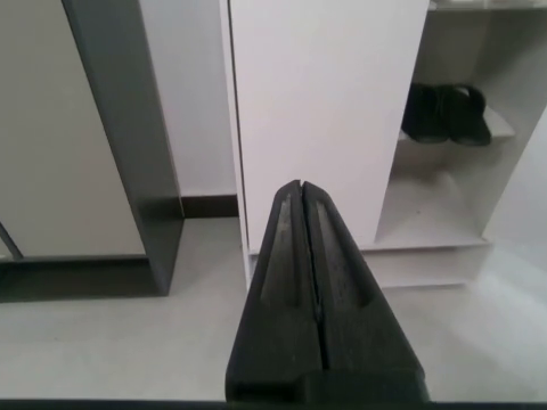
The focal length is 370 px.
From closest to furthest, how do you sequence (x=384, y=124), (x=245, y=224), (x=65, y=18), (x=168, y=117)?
1. (x=65, y=18)
2. (x=384, y=124)
3. (x=245, y=224)
4. (x=168, y=117)

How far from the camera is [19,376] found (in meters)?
0.616

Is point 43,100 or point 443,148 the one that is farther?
point 443,148

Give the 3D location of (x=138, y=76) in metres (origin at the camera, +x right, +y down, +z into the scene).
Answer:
(-0.209, -0.198, 0.588)

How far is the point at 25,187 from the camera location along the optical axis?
536mm

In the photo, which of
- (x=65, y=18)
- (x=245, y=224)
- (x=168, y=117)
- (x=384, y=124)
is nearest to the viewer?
(x=65, y=18)

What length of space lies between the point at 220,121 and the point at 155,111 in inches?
4.85

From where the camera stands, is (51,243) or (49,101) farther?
(51,243)

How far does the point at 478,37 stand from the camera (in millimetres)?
649

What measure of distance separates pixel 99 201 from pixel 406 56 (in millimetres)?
457

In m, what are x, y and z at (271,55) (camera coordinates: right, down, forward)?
(-0.002, -0.170, 0.434)

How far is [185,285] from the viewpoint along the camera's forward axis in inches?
29.31

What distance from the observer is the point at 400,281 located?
28.47 inches

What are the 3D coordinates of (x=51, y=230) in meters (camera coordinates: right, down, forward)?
(-0.347, 0.040, 0.591)

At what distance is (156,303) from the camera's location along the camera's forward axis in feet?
2.331

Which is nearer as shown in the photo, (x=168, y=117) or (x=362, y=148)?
(x=362, y=148)

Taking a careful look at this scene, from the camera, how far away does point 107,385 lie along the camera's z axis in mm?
604

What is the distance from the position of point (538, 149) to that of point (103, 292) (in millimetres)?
740

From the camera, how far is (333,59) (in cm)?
44.2

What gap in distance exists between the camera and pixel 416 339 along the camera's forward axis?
0.661m

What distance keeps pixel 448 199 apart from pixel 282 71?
0.450m

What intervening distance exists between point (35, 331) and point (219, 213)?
41.5 cm

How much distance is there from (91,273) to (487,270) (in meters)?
0.756
